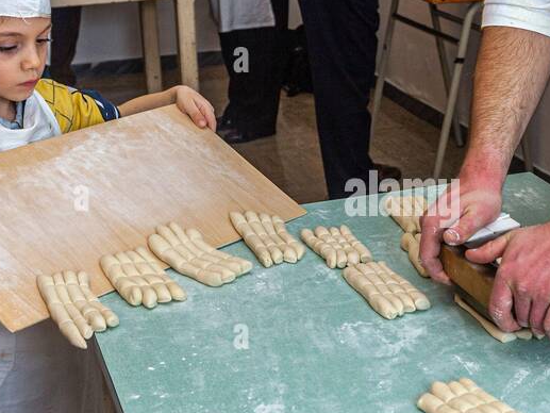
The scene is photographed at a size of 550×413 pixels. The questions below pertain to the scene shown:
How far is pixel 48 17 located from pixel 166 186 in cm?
38

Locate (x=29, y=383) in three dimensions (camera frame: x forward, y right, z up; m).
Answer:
(2.03, -0.45, -0.33)

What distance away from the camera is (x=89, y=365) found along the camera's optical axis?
2086 mm

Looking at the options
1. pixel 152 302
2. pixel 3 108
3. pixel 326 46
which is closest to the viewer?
pixel 152 302

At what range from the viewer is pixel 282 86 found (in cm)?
678

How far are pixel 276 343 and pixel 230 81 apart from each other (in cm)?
468

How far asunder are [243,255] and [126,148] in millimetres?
343

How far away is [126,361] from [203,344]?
0.11 m

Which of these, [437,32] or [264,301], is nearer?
[264,301]

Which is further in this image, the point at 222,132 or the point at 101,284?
the point at 222,132

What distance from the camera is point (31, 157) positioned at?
78.2 inches

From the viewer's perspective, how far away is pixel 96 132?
6.84 feet

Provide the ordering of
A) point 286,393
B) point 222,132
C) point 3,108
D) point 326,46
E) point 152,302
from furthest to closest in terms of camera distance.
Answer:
point 222,132 > point 326,46 > point 3,108 > point 152,302 > point 286,393

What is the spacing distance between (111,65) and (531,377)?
20.4 feet

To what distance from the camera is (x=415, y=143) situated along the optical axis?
5.71 m

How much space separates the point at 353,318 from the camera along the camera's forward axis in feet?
5.41

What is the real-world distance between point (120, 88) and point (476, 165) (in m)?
5.45

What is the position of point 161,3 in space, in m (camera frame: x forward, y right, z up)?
(7.46, -0.75, 1.36)

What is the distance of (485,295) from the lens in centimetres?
155

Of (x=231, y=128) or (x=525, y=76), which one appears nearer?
(x=525, y=76)

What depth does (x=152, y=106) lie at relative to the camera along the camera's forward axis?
2.31m

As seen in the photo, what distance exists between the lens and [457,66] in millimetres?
4538

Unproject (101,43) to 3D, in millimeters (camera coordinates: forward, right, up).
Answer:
(7378, -1135, 1078)
